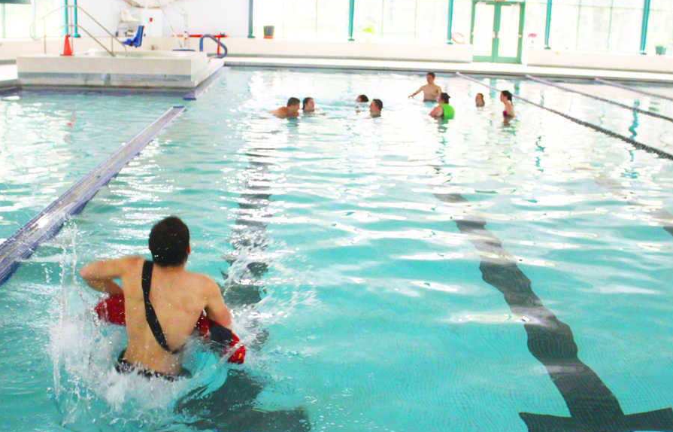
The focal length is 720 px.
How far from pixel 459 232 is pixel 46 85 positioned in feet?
32.3

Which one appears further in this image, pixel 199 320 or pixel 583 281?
pixel 583 281

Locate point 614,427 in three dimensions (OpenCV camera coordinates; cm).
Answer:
(100, 76, 254)

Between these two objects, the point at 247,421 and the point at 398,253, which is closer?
the point at 247,421

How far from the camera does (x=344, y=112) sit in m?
11.2

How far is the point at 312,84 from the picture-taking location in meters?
15.7

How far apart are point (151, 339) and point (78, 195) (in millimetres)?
3324

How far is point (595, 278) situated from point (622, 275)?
0.19 meters

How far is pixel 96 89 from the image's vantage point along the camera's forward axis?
12.5m

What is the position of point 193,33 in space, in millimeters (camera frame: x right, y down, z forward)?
(-4897, -6254, 24693)

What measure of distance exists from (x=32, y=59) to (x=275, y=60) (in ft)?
31.6

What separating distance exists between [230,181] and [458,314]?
320 centimetres

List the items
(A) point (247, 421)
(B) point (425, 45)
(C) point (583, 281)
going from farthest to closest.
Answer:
1. (B) point (425, 45)
2. (C) point (583, 281)
3. (A) point (247, 421)

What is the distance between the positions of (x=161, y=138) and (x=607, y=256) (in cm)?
541

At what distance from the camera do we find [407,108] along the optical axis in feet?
39.6

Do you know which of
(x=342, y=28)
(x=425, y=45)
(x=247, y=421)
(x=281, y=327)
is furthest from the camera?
(x=342, y=28)

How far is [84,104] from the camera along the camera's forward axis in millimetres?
10920

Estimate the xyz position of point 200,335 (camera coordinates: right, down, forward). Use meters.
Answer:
(-0.51, 0.45, 2.69)

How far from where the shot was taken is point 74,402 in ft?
8.81

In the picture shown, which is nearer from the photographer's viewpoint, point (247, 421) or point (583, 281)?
point (247, 421)

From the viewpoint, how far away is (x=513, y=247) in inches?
180

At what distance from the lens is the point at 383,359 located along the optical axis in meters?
3.08

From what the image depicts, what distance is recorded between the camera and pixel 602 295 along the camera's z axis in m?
3.81
